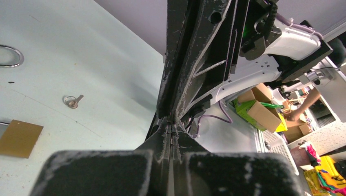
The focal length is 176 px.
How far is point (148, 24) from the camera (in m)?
0.687
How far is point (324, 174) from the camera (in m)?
2.695
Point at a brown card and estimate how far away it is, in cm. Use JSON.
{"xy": [18, 138], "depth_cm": 28.1}
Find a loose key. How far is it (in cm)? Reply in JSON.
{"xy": [73, 101], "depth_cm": 38.2}
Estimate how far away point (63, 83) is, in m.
0.391
